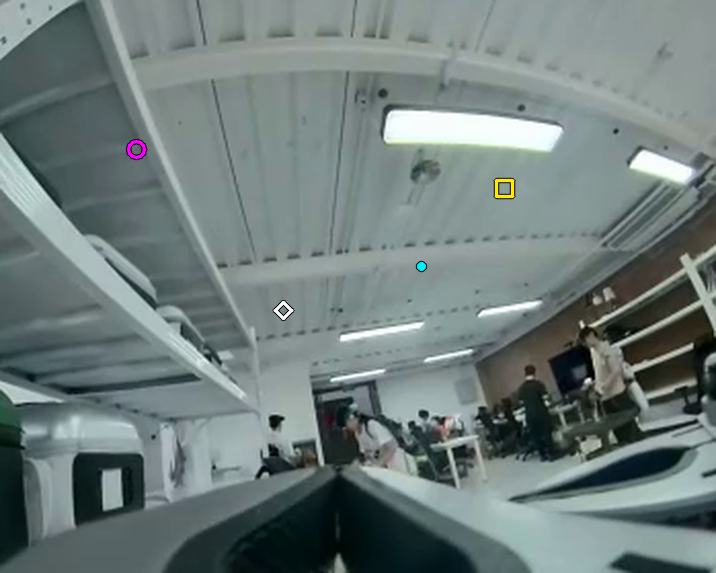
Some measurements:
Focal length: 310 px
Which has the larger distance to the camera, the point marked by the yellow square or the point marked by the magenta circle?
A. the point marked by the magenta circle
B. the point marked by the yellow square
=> B
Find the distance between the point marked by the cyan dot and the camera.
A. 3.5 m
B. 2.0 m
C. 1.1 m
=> A
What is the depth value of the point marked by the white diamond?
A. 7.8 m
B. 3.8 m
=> B
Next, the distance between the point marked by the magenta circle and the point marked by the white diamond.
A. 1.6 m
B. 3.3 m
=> B
